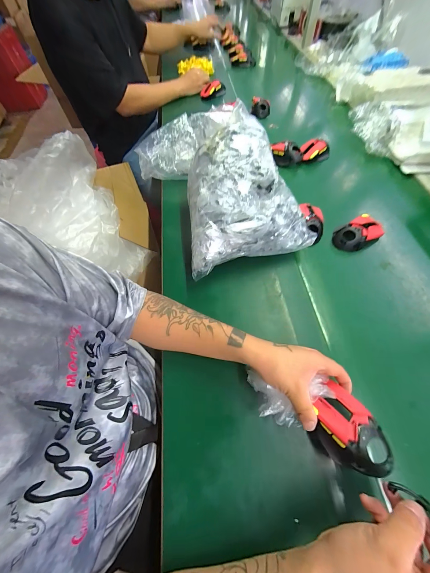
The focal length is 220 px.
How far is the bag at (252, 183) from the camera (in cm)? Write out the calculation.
Edges: (238, 102), (237, 258)
Physical size ≈ 33.1 cm
Size in pixels = sqrt((238 - 237)^2 + (258 - 102)^2) = 156 px
Depth = focal length * physical size / size in pixels = 220 * 33.1 / 156 = 46.7 cm
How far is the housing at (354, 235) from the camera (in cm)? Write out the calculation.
Edges: (336, 248), (378, 222)
Physical size ≈ 11.5 cm
Size in pixels = sqrt((378 - 336)^2 + (248 - 222)^2) = 49 px
Depth = focal length * physical size / size in pixels = 220 * 11.5 / 49 = 51.6 cm
